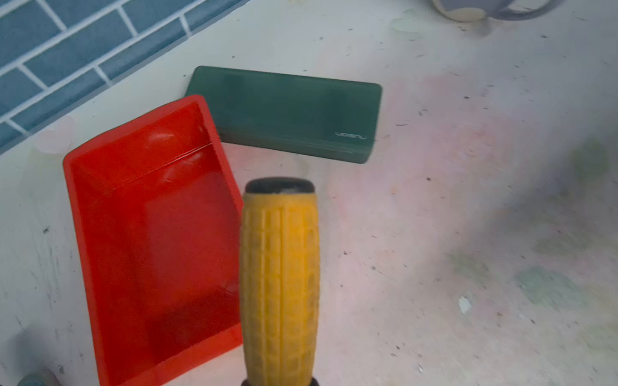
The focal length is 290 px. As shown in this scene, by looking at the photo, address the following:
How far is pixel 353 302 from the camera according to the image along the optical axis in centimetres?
24.0

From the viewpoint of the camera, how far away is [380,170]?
0.28m

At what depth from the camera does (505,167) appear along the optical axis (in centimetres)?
28.1

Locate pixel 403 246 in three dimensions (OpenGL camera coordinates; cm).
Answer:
(8.1, -4.5, -25.7)

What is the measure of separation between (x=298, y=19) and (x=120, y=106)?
234 millimetres

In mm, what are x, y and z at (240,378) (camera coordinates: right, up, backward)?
(-56, -141, -219)

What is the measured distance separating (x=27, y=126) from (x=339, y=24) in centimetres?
40.5

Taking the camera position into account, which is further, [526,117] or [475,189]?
[526,117]

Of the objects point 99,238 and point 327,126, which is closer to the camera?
point 99,238

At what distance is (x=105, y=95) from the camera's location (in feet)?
1.09

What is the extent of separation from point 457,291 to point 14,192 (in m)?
0.46

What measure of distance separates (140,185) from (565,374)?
1.274 feet

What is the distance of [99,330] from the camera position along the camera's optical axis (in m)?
0.18

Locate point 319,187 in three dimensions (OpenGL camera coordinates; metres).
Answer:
(0.008, 0.004, -0.280)

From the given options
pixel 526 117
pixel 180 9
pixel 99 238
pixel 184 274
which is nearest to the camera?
pixel 99 238

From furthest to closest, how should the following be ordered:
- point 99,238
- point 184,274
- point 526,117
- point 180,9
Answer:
1. point 180,9
2. point 526,117
3. point 184,274
4. point 99,238

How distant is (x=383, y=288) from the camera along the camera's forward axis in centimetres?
24.4

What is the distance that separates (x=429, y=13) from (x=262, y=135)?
0.24m

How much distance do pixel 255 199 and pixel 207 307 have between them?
20.7 cm

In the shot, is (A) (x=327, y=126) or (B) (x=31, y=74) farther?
(B) (x=31, y=74)

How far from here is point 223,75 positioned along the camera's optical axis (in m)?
0.31

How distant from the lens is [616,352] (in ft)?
0.74

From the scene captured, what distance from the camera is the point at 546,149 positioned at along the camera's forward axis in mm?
287
